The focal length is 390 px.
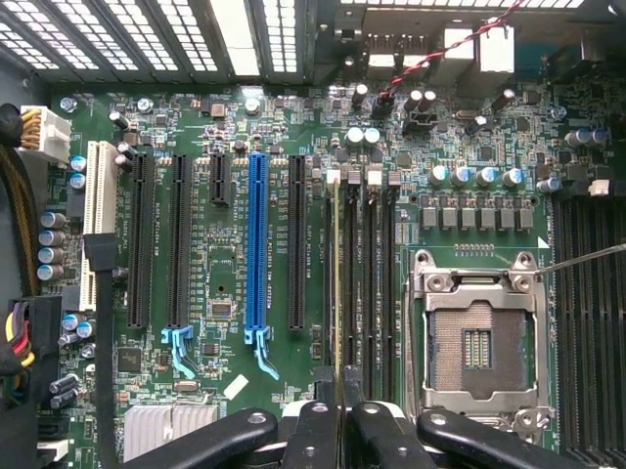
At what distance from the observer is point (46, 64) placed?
19.3 centimetres

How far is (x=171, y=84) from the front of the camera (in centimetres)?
21.2

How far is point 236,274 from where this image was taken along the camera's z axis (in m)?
0.205

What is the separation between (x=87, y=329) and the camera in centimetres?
19.4

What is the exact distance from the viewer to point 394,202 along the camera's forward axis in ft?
0.663

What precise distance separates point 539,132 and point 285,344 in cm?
18.3

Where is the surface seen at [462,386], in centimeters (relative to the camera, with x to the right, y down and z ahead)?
(7.8, 7.7, 19.9)

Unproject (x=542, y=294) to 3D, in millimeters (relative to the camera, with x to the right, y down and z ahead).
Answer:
(124, 30, 205)

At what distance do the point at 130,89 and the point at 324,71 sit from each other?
10.8cm

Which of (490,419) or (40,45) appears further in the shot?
(490,419)

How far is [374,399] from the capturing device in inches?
7.80

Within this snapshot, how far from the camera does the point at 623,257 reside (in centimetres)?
20.7

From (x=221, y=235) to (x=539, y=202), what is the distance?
0.175m

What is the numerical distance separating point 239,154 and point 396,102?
9.2 centimetres

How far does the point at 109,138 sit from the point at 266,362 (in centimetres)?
14.8

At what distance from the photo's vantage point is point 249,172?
0.203 metres

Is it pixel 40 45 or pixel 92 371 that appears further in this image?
pixel 92 371

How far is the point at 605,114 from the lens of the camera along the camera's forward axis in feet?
0.709

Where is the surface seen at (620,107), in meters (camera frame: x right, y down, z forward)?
(0.176, -0.075, 0.217)

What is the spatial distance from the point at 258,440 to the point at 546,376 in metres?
0.176
